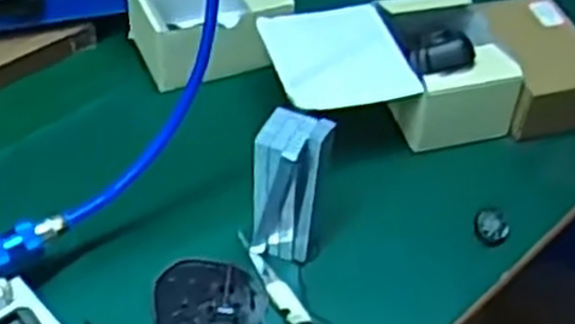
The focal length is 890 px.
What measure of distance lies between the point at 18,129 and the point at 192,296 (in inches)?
9.16

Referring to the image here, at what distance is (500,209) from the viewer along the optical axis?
66.7 centimetres

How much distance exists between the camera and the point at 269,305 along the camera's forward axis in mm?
601

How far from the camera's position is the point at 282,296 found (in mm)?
608

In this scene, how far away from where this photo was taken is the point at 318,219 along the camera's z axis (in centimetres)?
65.1

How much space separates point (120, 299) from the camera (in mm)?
602

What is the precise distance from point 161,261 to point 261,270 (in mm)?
71

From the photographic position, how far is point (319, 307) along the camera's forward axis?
1.994 ft

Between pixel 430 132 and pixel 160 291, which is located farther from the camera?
pixel 430 132

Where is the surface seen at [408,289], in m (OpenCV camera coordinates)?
(0.085, 0.089, 0.615)

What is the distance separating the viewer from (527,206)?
66.8 cm

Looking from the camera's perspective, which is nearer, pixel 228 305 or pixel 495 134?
pixel 228 305

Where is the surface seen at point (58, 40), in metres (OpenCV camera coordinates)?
(-0.200, -0.106, 0.782)

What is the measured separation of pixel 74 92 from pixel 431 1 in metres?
0.316

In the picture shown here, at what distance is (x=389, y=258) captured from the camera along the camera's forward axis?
0.636m

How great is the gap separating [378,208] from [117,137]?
0.748 feet

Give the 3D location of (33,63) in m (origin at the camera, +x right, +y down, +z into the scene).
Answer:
(-0.220, -0.086, 0.779)

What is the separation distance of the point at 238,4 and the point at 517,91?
0.269 m

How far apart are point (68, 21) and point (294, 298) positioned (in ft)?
1.106

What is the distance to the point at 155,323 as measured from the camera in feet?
1.945

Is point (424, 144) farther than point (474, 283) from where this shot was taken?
Yes
